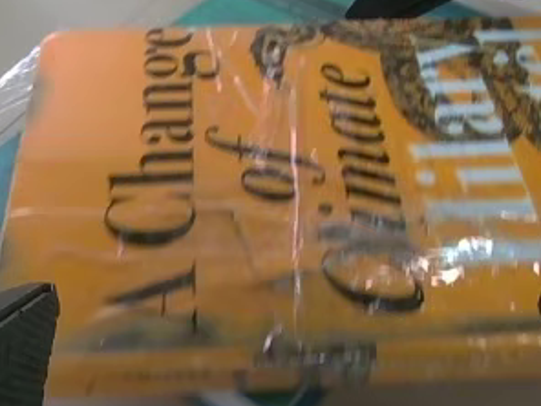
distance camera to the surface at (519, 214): 22.2 cm.
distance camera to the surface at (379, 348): 19.2 cm.
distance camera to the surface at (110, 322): 18.8 cm.
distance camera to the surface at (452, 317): 19.8 cm.
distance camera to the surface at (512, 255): 21.2 cm.
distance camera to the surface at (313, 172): 22.8 cm.
